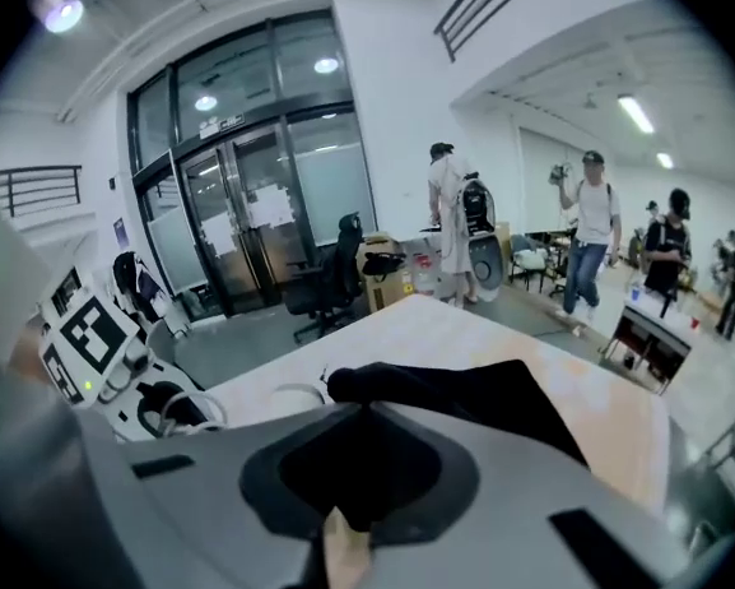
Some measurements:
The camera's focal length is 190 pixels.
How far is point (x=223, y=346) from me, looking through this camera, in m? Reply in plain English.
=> It's about 2.01 m away.
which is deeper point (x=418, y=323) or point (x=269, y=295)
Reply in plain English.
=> Point (x=269, y=295) is the farther one.
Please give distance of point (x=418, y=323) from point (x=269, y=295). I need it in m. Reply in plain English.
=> Best guess: 2.75 m.
